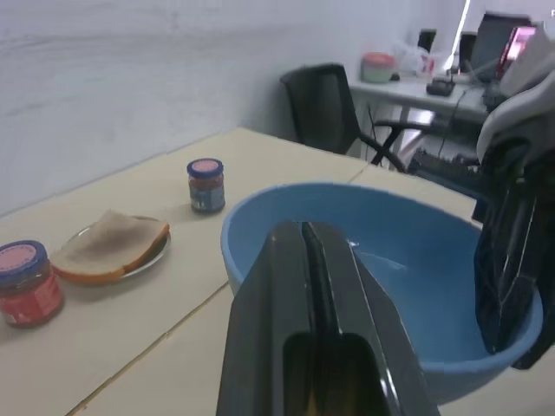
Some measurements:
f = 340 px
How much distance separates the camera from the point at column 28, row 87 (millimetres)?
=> ~493 millimetres
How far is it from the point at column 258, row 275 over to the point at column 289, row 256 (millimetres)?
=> ~7 millimetres
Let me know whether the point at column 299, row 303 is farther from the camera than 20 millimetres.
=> yep
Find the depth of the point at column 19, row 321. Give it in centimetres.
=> ~33.3 centimetres
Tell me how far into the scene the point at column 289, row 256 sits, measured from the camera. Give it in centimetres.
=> ~7.1 centimetres
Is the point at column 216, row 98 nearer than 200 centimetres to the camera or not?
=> yep
